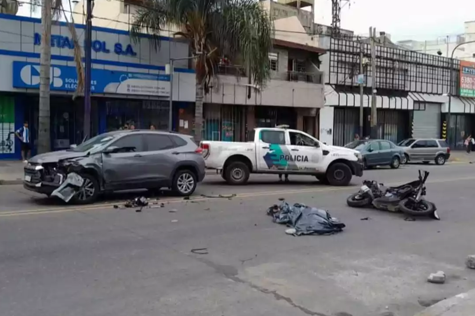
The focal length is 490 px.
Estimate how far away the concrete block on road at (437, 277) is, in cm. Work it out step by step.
Edge pixels: (427, 277), (445, 277)
True span ≈ 24.0 cm
Span in the image = 445 − 427 = 18 px
Distance from the camera = focal length × true span / span in the image = 490 × 24.0 / 18 = 653.3 cm
